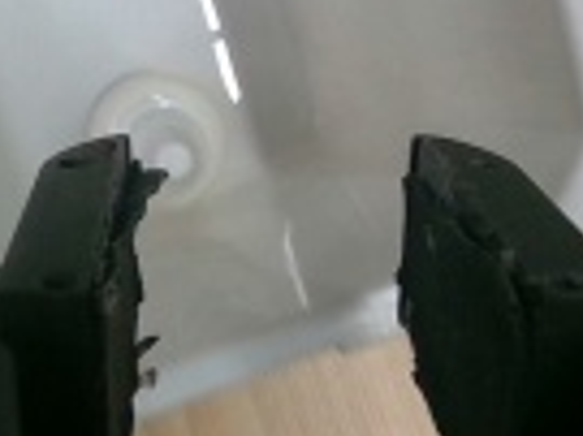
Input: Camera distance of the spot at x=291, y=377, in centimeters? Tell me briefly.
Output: The estimated depth of the spot at x=291, y=377 from the camera is 26.8 centimeters.
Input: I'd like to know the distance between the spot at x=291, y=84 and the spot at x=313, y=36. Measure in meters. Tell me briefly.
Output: The straight-line distance between the spot at x=291, y=84 and the spot at x=313, y=36 is 0.014 meters.
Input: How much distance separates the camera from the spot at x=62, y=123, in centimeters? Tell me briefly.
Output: Relative to the camera, the spot at x=62, y=123 sits at a depth of 24.6 centimeters.
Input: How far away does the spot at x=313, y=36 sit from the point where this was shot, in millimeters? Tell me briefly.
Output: The camera is separated from the spot at x=313, y=36 by 256 millimeters.
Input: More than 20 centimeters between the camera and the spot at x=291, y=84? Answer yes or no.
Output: yes
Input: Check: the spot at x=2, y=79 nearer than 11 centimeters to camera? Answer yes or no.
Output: no
